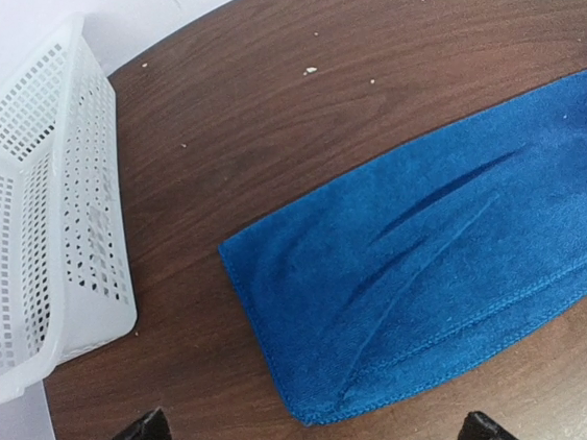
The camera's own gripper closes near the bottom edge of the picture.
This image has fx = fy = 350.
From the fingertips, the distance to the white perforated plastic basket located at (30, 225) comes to 412 mm.
